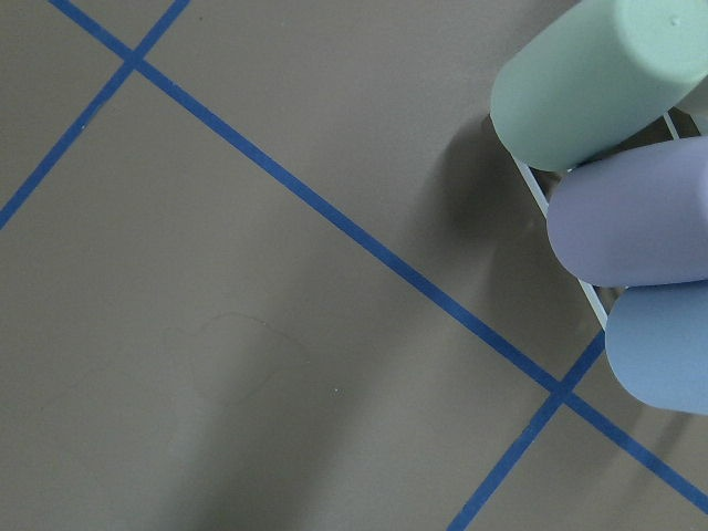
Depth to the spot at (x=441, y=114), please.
From where the picture was taken, the spot at (x=441, y=114) is about 37.3 centimeters away.
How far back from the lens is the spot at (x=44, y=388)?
The spot at (x=44, y=388) appears at a camera distance of 37.3 centimeters.
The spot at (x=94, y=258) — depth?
In this image, the depth of the spot at (x=94, y=258) is roughly 37.8 centimeters.
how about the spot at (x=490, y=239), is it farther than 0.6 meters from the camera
nope
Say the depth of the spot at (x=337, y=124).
The camera sees the spot at (x=337, y=124) at a depth of 37.6 centimeters.
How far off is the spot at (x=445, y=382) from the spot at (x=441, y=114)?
The segment joining the spot at (x=441, y=114) and the spot at (x=445, y=382) has a length of 19.3 centimeters.
